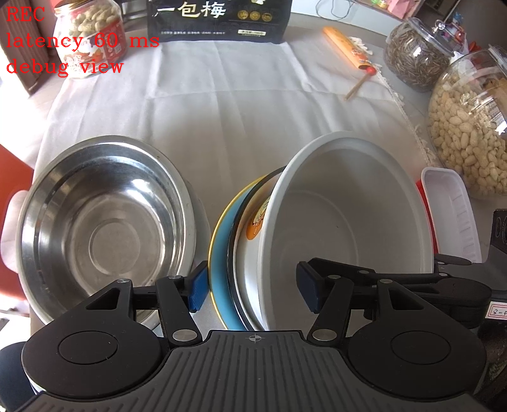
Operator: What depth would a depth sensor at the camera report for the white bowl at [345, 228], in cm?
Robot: 19.6 cm.
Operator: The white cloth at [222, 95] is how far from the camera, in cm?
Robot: 28.9 cm.
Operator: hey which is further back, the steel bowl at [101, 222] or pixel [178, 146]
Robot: Pixel [178, 146].
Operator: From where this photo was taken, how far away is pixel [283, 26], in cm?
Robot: 31.9 cm.
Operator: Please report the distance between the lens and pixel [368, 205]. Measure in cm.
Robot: 17.7 cm.
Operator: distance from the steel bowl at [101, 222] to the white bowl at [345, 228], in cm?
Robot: 23.2 cm.
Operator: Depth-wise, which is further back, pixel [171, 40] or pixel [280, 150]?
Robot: Pixel [171, 40].
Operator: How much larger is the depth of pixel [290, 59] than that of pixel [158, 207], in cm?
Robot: 13.1 cm.
